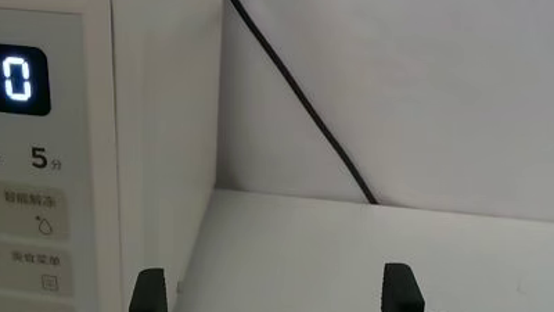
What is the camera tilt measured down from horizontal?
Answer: Approx. 27 deg
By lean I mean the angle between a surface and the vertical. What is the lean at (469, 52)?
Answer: Approx. 3 deg
